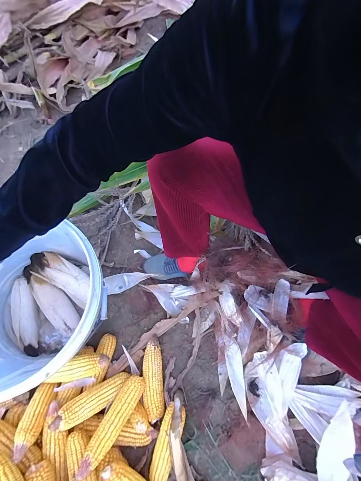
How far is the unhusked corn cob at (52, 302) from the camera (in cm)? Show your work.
Opposite edges: (26, 267), (74, 330)
True size ≈ 22.6 cm
Apparent size = √((74 − 26)² + (330 − 267)²) = 79 px
Focal length ≈ 220 px
Depth = focal length × true size ÷ apparent size = 220 × 22.6 ÷ 79 = 62.9 cm
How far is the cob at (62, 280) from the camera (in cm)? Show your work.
Opposite edges: (31, 256), (88, 298)
True size ≈ 19.1 cm
Apparent size = √((88 − 31)² + (298 − 256)²) = 71 px
Depth = focal length × true size ÷ apparent size = 220 × 19.1 ÷ 71 = 59.2 cm
